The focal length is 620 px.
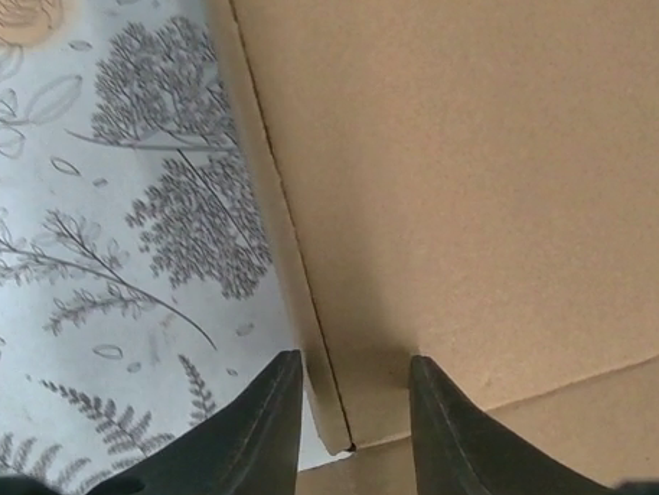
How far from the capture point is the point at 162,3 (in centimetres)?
20.2

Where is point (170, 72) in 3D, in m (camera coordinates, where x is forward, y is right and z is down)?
(0.202, -0.049, -0.055)

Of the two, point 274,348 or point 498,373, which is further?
point 274,348

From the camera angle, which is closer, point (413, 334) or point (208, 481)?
point (208, 481)

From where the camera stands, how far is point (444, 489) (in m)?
0.088

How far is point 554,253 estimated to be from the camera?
0.153m

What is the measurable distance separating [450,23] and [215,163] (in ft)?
0.292

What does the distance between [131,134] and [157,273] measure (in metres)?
0.044

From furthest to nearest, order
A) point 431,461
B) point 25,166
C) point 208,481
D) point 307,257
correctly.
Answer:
1. point 25,166
2. point 307,257
3. point 431,461
4. point 208,481

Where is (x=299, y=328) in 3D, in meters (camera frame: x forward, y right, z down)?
(0.146, -0.007, 0.019)

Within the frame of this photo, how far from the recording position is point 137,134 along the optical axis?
0.660ft

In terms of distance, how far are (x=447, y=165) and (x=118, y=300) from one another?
0.115 m

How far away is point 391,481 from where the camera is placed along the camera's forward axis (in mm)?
149

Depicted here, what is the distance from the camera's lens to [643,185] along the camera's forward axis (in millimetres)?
156

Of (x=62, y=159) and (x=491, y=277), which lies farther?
(x=62, y=159)

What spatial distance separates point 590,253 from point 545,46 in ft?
0.172

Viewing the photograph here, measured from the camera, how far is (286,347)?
207mm

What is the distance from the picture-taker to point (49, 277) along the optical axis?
19.9 cm

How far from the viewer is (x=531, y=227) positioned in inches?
6.01

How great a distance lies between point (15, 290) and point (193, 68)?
0.089 metres

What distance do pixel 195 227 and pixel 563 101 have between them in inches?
4.60

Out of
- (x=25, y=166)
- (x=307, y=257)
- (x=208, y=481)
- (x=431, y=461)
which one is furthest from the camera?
(x=25, y=166)

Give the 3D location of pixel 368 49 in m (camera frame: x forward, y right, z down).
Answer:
(0.147, 0.009, -0.046)
